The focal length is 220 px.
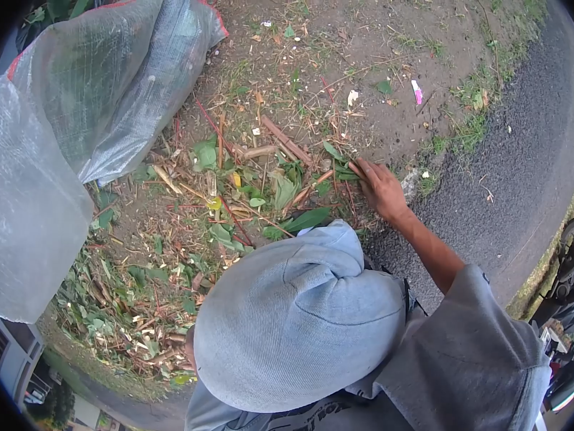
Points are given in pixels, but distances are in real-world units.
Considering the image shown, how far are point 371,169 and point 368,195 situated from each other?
63 millimetres

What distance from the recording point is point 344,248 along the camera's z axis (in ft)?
1.295

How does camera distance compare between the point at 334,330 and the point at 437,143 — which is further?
the point at 437,143

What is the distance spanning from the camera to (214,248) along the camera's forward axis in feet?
1.843

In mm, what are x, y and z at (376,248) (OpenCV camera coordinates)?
(239, 90, 557)

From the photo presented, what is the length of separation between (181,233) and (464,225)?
0.835m

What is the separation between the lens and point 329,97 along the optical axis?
43.1 centimetres

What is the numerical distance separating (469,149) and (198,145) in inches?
28.10

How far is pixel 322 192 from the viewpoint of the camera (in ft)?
1.696

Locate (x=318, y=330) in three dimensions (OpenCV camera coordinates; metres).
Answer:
(0.019, 0.073, 0.126)

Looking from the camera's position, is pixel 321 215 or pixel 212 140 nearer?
pixel 212 140

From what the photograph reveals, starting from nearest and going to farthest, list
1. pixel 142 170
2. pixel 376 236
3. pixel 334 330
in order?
1. pixel 334 330
2. pixel 142 170
3. pixel 376 236

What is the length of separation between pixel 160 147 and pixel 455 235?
2.832 ft

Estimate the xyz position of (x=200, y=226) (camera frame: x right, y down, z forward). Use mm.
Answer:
(-218, 26, 530)

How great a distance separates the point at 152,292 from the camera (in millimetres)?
615

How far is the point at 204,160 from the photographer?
1.477 ft

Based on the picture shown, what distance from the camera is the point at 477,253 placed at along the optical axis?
56.2 cm

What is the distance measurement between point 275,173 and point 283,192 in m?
0.044

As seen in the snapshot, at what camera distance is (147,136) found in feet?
1.096

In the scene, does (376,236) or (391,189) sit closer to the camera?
(391,189)

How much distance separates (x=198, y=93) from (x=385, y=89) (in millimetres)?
430

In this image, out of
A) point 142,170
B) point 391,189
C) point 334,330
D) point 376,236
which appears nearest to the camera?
point 334,330

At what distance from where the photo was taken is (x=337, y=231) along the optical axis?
432mm
